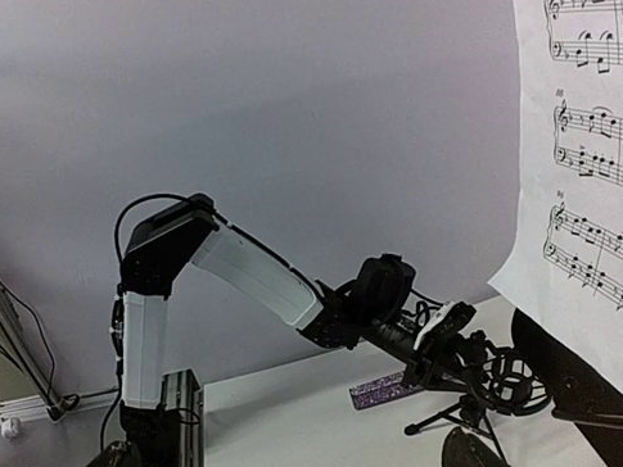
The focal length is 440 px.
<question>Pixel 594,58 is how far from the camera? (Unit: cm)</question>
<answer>12.1</answer>
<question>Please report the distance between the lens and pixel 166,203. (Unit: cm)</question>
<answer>68.2</answer>
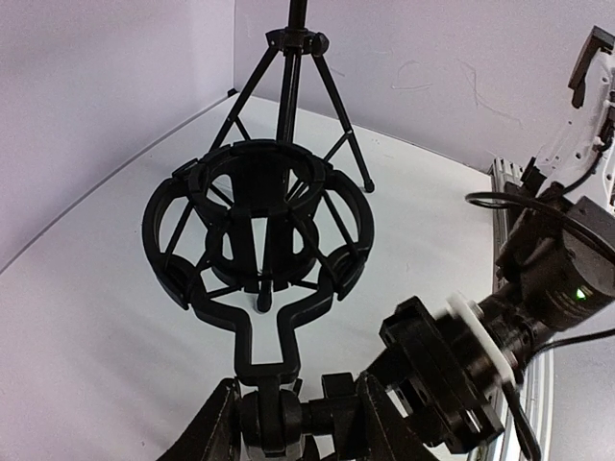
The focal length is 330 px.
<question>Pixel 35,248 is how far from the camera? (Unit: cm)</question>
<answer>42.4</answer>
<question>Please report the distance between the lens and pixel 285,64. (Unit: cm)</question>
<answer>32.9</answer>
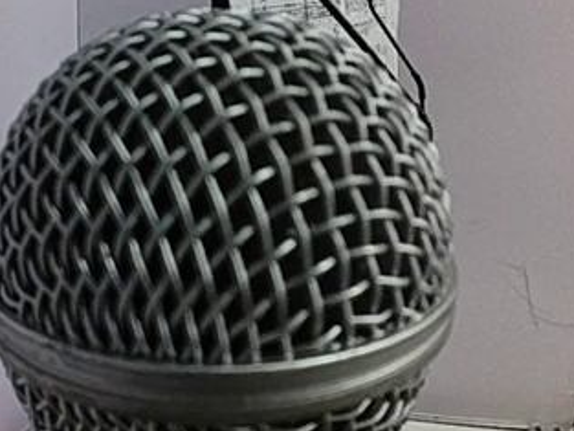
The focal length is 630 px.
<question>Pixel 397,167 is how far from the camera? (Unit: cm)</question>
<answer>5.6</answer>
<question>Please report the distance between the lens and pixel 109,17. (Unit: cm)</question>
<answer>78.8</answer>
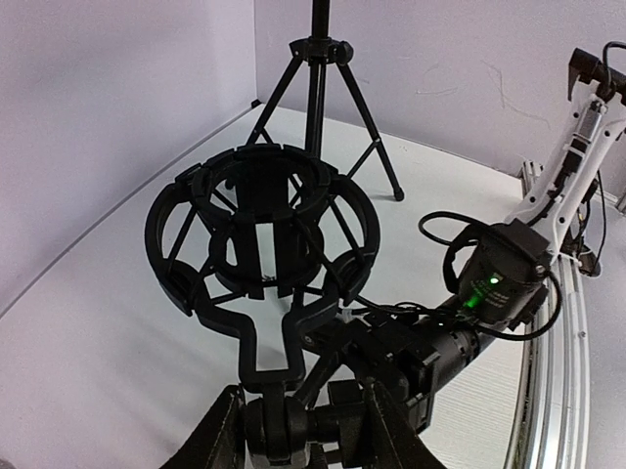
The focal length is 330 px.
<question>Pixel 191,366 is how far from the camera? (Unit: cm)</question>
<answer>35.7</answer>
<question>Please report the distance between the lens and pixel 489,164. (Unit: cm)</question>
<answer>73.2</answer>
